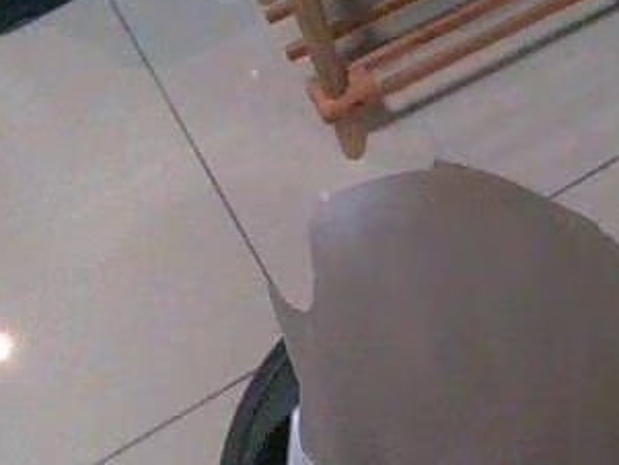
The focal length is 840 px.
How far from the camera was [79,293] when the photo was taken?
30.84 inches

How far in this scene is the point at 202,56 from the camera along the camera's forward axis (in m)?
0.860

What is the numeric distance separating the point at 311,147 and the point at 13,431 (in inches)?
14.08

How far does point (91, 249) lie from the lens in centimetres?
79.8

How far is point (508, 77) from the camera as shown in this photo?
2.537 feet

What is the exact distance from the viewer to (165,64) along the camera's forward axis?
0.866 metres

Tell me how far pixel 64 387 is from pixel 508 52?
0.501m

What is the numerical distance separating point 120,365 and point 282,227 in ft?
0.604

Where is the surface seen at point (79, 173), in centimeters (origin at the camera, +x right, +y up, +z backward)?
(-21.3, 5.2, -83.5)

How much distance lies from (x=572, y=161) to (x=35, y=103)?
523 mm

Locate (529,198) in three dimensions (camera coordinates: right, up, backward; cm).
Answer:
(2.5, 0.4, -9.2)

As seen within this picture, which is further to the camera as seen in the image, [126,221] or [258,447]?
[126,221]

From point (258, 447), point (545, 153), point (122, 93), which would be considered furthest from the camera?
point (122, 93)

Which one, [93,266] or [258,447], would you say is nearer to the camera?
[258,447]

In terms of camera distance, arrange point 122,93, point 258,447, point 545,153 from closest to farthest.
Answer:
1. point 258,447
2. point 545,153
3. point 122,93

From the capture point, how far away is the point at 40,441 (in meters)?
0.736

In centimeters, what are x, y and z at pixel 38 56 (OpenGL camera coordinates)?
(-26.7, 17.2, -90.2)

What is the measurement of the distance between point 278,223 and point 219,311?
9.5cm

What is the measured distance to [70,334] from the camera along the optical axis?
2.523ft

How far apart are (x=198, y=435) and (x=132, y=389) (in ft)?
0.238

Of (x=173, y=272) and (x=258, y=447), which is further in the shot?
(x=173, y=272)

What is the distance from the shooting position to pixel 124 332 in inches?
29.88

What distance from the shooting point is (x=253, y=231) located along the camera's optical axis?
77.1 centimetres
